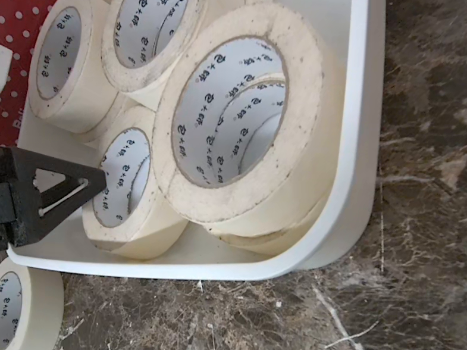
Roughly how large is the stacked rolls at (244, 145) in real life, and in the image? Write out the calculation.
True size ≈ 12.1 cm
Opposite edges: (242, 241), (247, 3)
Size in pixels = √((247 - 242)² + (241 - 3)²) = 238 px
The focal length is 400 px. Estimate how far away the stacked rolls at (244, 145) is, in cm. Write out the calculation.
Depth = focal length × true size / size in pixels = 400 × 12.1 / 238 = 20.3 cm
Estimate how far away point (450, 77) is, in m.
0.222
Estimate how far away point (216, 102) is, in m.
0.261
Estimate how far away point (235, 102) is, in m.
0.268
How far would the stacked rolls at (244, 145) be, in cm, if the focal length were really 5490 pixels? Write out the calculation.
Depth = focal length × true size / size in pixels = 5490 × 12.1 / 238 = 279.1 cm
